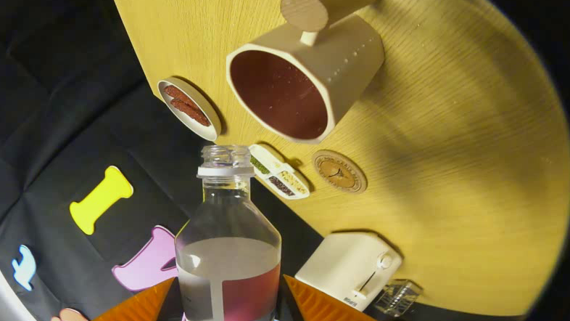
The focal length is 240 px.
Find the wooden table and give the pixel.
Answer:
(436, 131)

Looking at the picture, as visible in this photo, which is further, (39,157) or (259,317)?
(39,157)

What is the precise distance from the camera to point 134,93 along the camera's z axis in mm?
844

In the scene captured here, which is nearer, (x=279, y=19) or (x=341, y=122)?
(x=279, y=19)

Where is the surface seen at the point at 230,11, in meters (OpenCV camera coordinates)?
(-0.046, -0.188, 0.206)

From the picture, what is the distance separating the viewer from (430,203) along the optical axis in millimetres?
236

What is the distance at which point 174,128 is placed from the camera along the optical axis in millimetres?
794

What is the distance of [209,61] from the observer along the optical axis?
0.324 m

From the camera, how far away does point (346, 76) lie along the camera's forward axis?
109mm

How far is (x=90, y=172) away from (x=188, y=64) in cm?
69.1

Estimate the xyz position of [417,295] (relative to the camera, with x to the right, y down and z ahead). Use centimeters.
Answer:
(34.0, 33.6, 40.8)

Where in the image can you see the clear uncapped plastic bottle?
(228, 277)

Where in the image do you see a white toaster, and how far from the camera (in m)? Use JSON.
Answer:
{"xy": [349, 268], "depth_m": 0.356}

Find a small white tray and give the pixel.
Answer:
(278, 171)

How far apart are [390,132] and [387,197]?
12.1cm

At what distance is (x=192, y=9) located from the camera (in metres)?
0.232

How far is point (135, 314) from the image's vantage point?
7.2 cm

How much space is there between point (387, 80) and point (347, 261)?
0.330 meters

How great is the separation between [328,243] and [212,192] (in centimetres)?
42.0

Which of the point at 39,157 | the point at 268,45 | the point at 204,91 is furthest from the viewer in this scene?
the point at 39,157

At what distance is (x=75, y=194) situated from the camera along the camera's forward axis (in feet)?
2.084

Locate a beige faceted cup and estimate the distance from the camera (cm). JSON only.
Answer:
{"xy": [313, 77], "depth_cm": 9.5}
